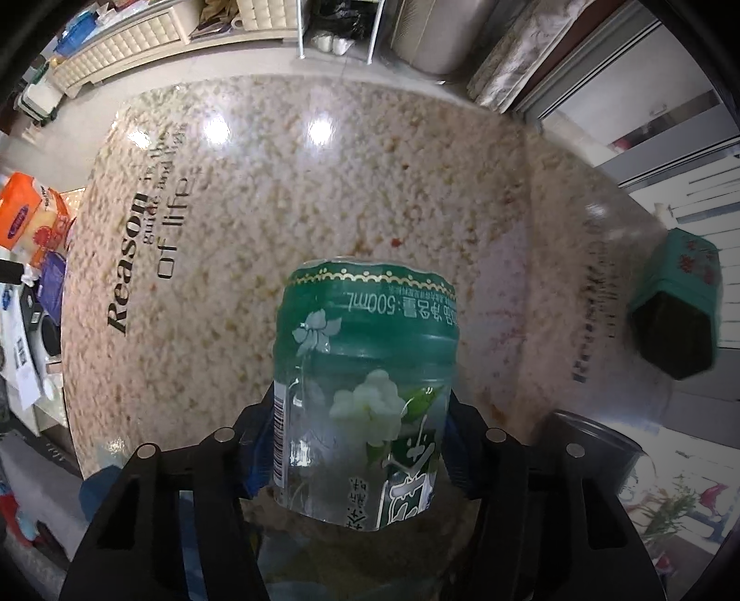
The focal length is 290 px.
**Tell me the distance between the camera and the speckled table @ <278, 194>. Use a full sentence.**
The estimated depth of the speckled table @ <278, 194> from the camera is 5.6 inches.

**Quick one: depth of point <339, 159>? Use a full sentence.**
Point <339, 159> has a depth from the camera of 5.7 inches.

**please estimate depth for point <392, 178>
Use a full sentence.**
Point <392, 178> is at a depth of 5.8 inches.

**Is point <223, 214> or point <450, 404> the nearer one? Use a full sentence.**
Depth-wise, of point <223, 214> and point <450, 404>, the nearer is point <450, 404>.

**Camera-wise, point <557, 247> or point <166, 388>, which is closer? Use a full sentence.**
In the comparison between point <557, 247> and point <166, 388>, the closer to the camera is point <166, 388>.

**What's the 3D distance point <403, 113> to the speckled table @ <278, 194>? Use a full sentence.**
The 3D distance between point <403, 113> and the speckled table @ <278, 194> comes to 3.8 inches.

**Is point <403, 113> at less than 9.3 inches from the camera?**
yes

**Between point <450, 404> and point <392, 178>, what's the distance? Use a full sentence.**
The real-world distance between point <450, 404> and point <392, 178> is approximately 4.8 inches.

